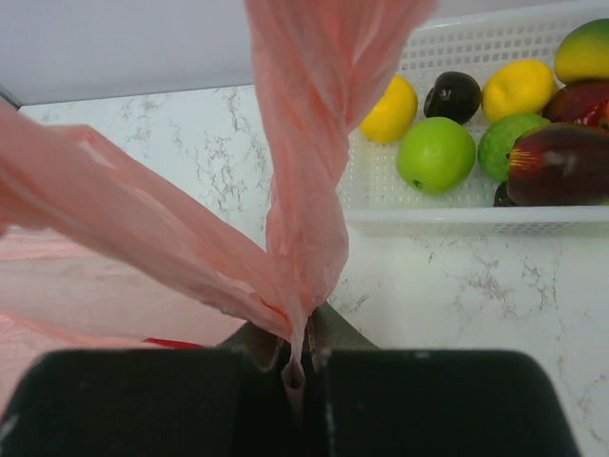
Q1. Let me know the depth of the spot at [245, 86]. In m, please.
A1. Approximately 0.613 m

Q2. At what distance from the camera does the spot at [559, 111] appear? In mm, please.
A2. Approximately 377 mm

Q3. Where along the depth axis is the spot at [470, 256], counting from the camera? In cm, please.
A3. Approximately 39.3 cm

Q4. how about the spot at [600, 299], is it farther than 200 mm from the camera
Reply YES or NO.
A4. YES

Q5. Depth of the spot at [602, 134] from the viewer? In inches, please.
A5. Approximately 11.0 in

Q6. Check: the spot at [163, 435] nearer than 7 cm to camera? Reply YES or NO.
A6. YES

